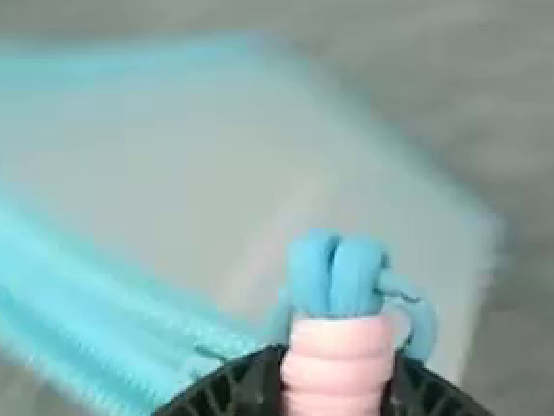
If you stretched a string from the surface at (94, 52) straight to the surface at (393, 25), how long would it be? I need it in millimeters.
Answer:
121 millimeters or so.
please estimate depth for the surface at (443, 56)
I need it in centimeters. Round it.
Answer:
The depth is 36 centimeters.
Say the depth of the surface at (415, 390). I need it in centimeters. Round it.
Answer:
Approximately 12 centimeters.
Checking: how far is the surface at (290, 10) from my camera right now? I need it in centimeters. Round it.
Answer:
About 37 centimeters.
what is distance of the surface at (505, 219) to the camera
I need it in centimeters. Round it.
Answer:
It's roughly 34 centimeters from the lens.
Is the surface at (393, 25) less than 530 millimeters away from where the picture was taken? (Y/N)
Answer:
Y
